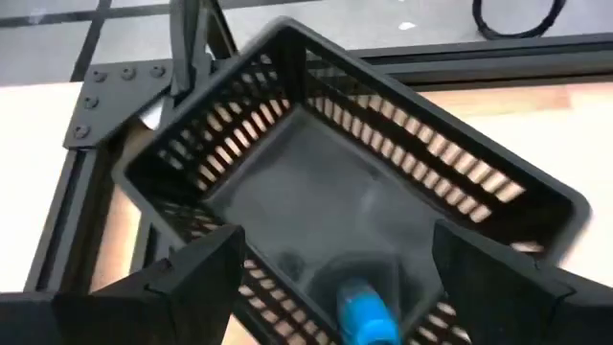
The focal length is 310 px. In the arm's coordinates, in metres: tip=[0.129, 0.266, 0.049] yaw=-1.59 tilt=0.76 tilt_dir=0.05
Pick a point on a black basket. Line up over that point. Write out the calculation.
Black basket: pixel (316, 164)
Going straight down, the gripper lands at: (335, 254)
Error right in the picture ≈ -0.010 m
Error up in the picture ≈ 0.051 m
Picture right, in the arm's axes = (cos(yaw), sin(yaw)) = (cos(-1.59), sin(-1.59)) = (-0.019, -1.000)
Picture up, in the arm's axes = (-sin(yaw), cos(yaw)) = (1.000, -0.019)
Move = error right * picture right + error up * picture up = -0.010 * (-0.019, -1.000) + 0.051 * (1.000, -0.019) = (0.051, 0.009) m
Target = tip + move = (0.129, 0.266) + (0.051, 0.009) = (0.180, 0.275) m
Distance to move = sqrt(0.051^2 + 0.009^2) = 0.052 m
Lined up before moving (within 0.02 m)? 0.052 >= 0.02, so no
